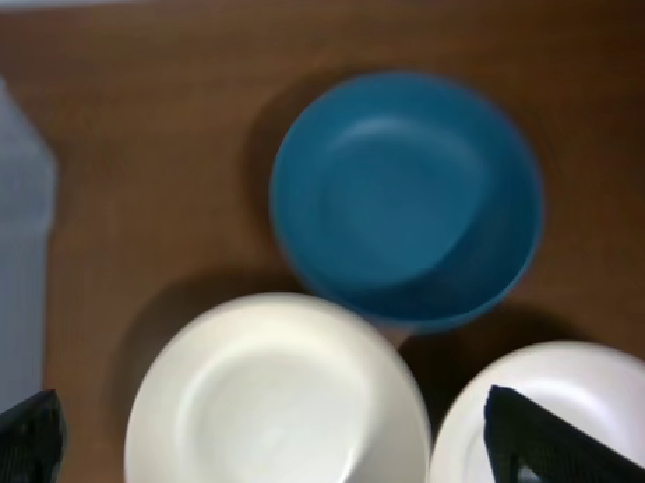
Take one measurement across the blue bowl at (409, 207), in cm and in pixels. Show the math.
True size ~ 20.2 cm
Opposite edges: (284, 142), (530, 254)
Apparent size = sqrt((530 - 284)**2 + (254 - 142)**2) = 270 px
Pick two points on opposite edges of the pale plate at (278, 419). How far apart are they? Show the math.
True size ~ 19.0 cm
Opposite edges: (137, 397), (420, 397)
Apparent size = 420 - 137 = 283 px
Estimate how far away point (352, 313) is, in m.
0.321
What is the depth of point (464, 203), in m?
0.385
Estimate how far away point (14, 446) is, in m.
0.078
